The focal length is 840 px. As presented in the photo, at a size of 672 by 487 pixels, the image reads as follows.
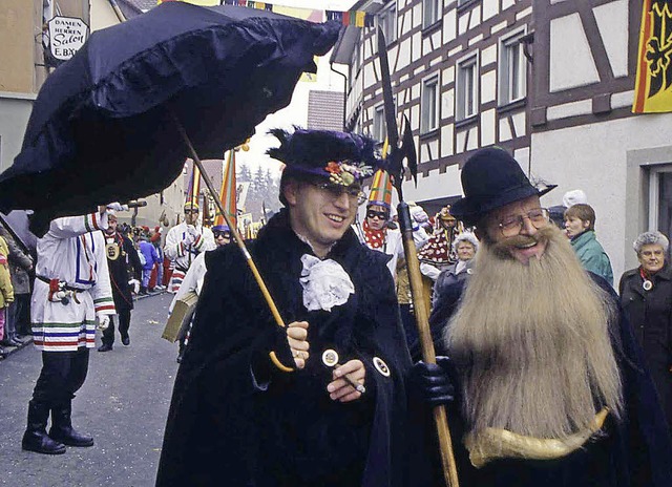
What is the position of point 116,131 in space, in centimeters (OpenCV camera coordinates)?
(-79, -40, 302)

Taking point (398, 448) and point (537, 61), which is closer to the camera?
point (398, 448)

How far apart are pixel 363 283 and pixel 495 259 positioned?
51 cm

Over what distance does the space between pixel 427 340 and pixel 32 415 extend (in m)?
4.29

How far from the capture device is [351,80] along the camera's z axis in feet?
99.8

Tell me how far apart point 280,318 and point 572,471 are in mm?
1091

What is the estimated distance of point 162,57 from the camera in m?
2.66

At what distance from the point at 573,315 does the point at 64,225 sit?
14.2 feet

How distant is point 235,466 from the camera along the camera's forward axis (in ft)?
9.62

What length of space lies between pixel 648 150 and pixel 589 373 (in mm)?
8028

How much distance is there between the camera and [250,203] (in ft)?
262

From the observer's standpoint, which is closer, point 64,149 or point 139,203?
point 64,149

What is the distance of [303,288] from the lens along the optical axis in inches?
122

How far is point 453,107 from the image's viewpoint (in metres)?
17.6

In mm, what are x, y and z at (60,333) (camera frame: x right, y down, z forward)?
(-2044, 666, 6219)

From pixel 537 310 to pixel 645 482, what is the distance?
2.18 ft

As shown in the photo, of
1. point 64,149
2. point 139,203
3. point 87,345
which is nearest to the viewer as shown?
point 64,149

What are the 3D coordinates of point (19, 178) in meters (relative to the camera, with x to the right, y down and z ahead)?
(-1.05, -0.21, 2.79)

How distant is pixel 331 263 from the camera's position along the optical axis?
3162 mm

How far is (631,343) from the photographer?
2873 millimetres

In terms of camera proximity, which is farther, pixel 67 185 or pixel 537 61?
pixel 537 61

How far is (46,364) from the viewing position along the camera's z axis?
616cm

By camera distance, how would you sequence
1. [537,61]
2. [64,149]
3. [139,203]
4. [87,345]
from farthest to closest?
[537,61], [87,345], [139,203], [64,149]
